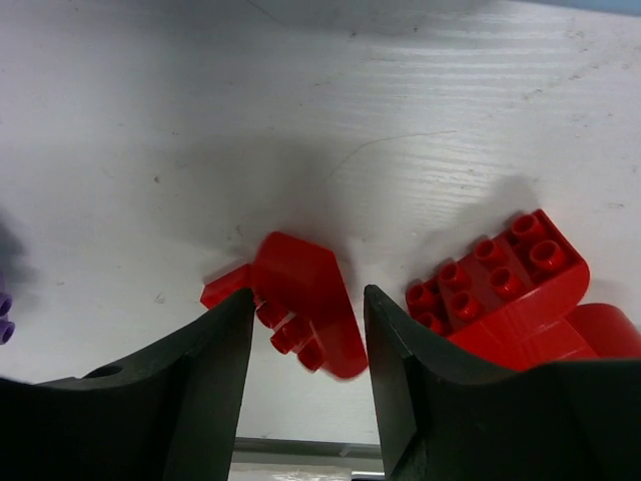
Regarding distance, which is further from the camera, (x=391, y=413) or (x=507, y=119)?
(x=507, y=119)

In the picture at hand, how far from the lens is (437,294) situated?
159mm

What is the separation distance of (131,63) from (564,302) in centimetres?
15.5

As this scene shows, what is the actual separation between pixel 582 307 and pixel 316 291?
0.12m

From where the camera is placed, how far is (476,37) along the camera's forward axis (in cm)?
11.2

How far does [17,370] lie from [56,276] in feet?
0.27

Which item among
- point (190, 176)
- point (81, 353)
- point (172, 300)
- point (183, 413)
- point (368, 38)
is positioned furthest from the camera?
point (81, 353)

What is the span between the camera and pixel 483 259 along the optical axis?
0.14 m

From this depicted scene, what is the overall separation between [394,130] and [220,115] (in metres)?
0.06

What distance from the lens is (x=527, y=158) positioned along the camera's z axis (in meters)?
0.13

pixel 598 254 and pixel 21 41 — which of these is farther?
pixel 598 254

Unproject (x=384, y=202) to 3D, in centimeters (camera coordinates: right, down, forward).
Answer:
(2.2, -1.5, 14.5)

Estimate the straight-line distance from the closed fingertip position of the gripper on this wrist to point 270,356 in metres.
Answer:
0.07

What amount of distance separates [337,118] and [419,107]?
0.03m

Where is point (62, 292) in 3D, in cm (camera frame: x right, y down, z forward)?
(-11.5, 2.2, 17.4)

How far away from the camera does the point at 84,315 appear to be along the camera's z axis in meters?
0.18

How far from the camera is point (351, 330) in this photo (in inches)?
6.05

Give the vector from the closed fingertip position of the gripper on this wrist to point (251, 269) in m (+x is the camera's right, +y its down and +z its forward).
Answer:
(-0.023, -0.009, 0.008)

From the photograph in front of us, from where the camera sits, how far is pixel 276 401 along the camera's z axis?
0.22 m

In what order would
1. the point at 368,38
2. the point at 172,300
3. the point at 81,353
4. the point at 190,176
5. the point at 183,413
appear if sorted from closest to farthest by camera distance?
1. the point at 183,413
2. the point at 368,38
3. the point at 190,176
4. the point at 172,300
5. the point at 81,353

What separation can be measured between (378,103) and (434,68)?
0.063 ft

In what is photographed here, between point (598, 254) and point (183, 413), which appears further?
point (598, 254)

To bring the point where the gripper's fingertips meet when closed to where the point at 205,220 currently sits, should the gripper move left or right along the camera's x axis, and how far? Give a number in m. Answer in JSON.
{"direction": "left", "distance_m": 0.039}

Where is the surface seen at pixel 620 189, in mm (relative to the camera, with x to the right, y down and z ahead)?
(106, -19, 140)

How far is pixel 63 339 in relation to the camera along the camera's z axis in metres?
0.19

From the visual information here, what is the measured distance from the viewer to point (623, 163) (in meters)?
0.13

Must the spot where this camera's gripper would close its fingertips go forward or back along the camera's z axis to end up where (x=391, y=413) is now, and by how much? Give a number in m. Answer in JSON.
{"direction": "back", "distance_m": 0.057}
